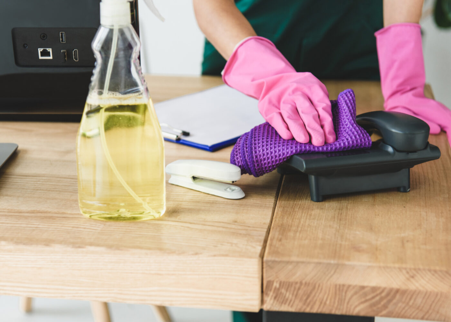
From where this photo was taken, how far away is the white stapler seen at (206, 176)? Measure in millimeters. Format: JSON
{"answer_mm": 880}
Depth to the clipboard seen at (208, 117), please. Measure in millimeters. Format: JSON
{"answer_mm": 1159}
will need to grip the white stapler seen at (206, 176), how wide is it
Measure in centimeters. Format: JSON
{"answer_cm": 4.1}
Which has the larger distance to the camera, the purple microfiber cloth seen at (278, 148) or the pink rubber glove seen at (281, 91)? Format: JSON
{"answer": "pink rubber glove"}
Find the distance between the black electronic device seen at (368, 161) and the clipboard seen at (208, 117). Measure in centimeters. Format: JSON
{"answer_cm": 37.3}
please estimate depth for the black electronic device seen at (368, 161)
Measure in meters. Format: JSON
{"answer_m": 0.862}
